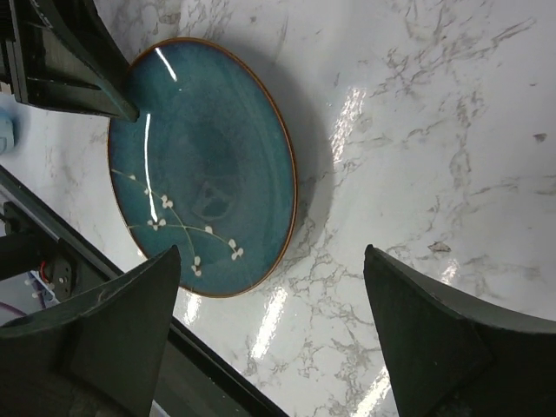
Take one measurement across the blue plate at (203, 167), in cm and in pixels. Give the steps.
Actual size ≈ 20.7 cm
Edge pixels: (161, 44), (243, 291)
Size in pixels = √((243 - 161)² + (291 - 44)²) = 260 px
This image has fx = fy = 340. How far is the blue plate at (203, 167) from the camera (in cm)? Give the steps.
Depth = focal length × actual size / size in pixels = 340 × 20.7 / 260 = 27.1 cm
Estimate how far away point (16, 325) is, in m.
0.07
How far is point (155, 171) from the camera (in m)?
0.33
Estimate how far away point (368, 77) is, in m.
0.22
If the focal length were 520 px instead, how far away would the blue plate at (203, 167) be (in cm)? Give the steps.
Depth = focal length × actual size / size in pixels = 520 × 20.7 / 260 = 41.4 cm
